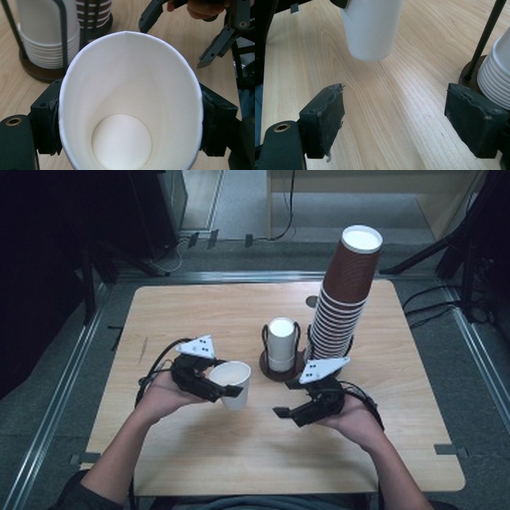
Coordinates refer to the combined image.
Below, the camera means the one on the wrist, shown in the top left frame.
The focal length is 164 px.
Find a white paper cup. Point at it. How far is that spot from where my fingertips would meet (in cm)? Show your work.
Where the fingertips would meet: pixel (122, 94), depth ~ 11.2 cm
White paper cup: pixel (129, 105), depth ~ 12.3 cm
Forward = object depth - fingertip depth = 12.3 - 11.2 = 1.1 cm
Right of the fingertips ~ 0.6 cm
Down from the fingertips ~ 0.8 cm
Distance = sqrt(forward**2 + right**2 + down**2) = sqrt(1.1**2 + 0.6**2 + 0.8**2) = 1.5 cm
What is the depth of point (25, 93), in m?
0.215
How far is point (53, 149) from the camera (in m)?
0.073
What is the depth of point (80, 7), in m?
0.246
